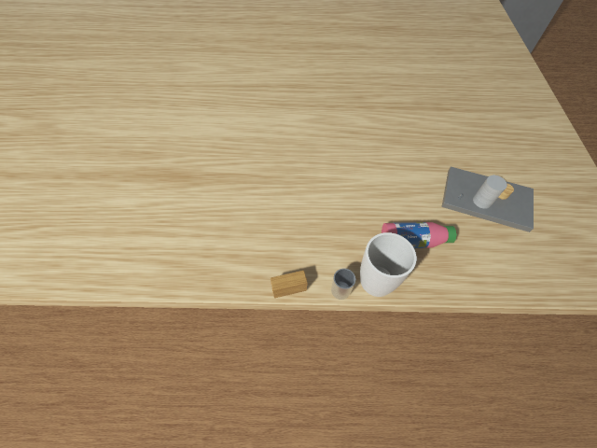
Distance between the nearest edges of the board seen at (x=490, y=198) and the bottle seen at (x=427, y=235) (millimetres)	57
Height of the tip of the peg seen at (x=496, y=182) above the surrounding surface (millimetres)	55
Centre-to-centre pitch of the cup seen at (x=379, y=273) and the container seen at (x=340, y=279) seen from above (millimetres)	64
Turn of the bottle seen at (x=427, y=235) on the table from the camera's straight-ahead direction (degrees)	87
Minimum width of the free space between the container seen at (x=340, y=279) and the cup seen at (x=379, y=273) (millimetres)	12
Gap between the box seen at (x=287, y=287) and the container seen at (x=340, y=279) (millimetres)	39
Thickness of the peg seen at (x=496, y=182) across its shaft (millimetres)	34
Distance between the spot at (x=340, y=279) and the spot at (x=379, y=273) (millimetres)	97
